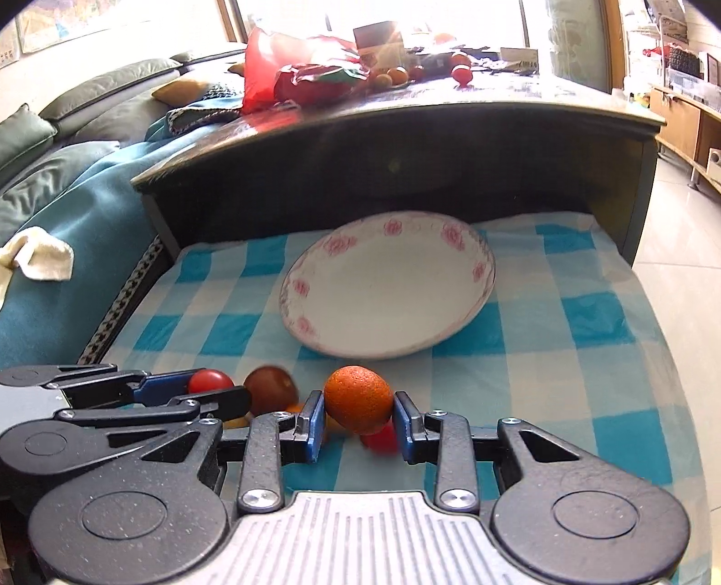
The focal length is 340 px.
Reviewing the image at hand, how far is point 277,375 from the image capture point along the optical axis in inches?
8.79

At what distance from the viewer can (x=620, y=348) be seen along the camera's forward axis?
19.7 cm

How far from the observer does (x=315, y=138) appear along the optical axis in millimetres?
308

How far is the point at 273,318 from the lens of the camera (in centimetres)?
31.9

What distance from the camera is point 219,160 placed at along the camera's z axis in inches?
13.35

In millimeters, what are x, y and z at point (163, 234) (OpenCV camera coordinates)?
(-294, -91, 440)

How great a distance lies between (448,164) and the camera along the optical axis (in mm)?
309

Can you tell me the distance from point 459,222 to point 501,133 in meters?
0.098

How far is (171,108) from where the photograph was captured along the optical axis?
104.5cm

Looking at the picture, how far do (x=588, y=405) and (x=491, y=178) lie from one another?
0.231 meters

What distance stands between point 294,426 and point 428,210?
11.80 inches

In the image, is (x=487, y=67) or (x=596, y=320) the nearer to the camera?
(x=596, y=320)

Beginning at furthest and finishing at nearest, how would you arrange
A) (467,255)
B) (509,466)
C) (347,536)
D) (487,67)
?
(487,67) > (467,255) > (509,466) > (347,536)

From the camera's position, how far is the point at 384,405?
0.128 meters

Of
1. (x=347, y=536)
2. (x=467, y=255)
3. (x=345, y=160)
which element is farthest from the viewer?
(x=345, y=160)

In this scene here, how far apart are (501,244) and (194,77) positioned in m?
1.372

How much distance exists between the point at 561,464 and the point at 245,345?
287mm

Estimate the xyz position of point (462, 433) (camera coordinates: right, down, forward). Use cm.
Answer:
(2.8, 3.7, 8.2)

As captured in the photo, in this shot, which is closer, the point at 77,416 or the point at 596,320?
the point at 77,416

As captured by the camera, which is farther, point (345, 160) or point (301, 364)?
point (345, 160)

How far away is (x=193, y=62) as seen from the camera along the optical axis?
1344 mm

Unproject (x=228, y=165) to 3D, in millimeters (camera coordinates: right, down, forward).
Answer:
(-148, -146, 344)

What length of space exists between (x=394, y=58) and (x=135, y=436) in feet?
2.123
